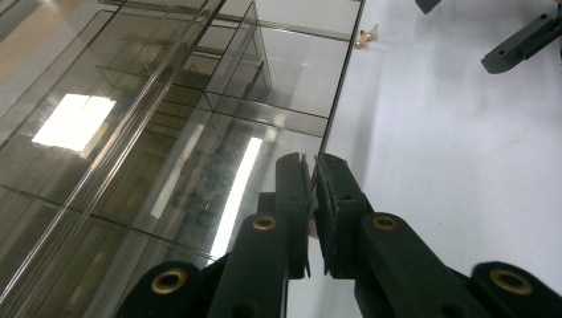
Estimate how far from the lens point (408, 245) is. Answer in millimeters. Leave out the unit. 63
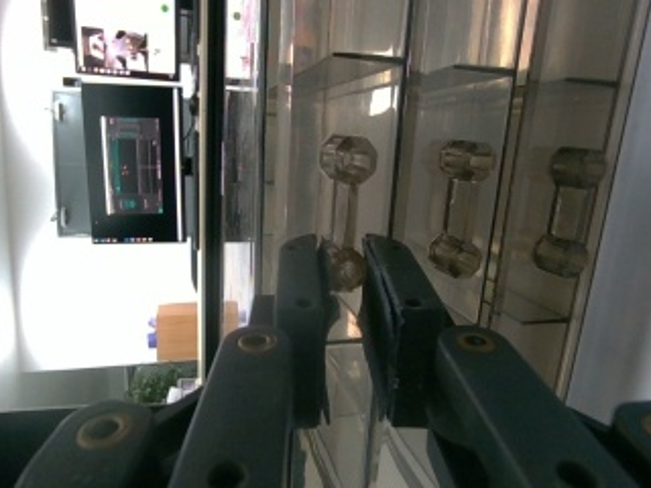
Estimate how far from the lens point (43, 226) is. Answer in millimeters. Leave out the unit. 3632
